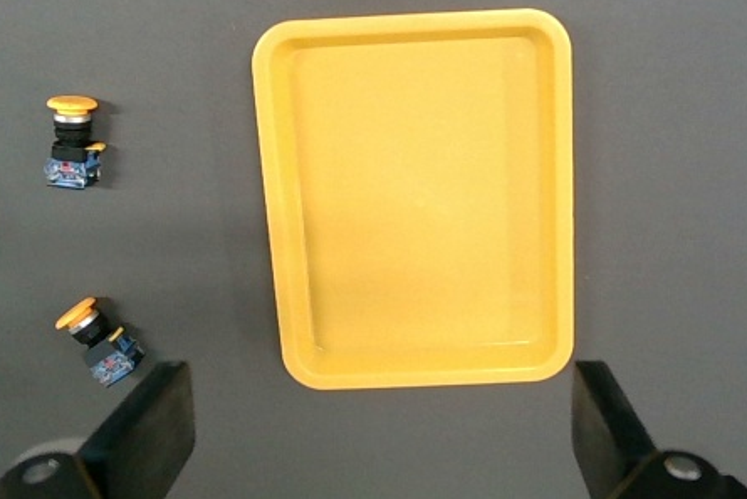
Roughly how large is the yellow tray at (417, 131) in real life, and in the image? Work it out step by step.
Real size ≈ 33.3 cm
Edges: (409, 16), (427, 383)
Apparent size = √((427 − 409)² + (383 − 16)²) = 367 px
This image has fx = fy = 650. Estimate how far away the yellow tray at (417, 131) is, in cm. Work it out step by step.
Distance from the camera = focal length × real size ÷ apparent size = 650 × 33.3 ÷ 367 = 59.0 cm
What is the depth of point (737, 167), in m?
0.58
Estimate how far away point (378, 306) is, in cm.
61.2
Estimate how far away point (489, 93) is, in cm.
57.1
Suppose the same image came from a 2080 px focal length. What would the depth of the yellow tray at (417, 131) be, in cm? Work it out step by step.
Distance from the camera = focal length × real size ÷ apparent size = 2080 × 33.3 ÷ 367 = 188.7 cm
